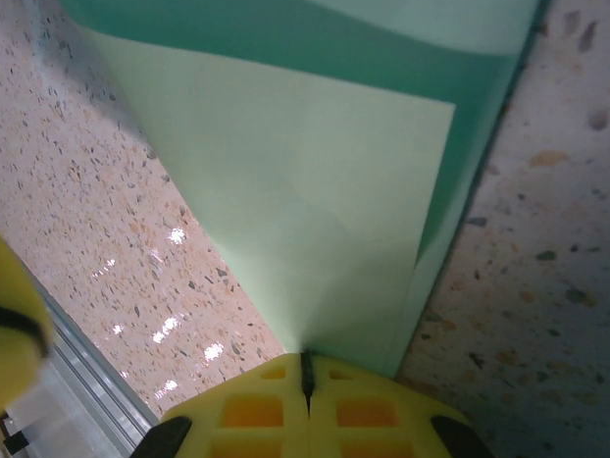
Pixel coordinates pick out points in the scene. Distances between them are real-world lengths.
spatial distance the point at (x=429, y=350) to the point at (x=155, y=414): 6.3 in
the point at (x=429, y=350) observed depth: 2.8 in
depth at the point at (x=89, y=55): 4.2 in
range to the point at (x=155, y=414): 7.1 in
depth to the point at (x=78, y=232): 6.3 in
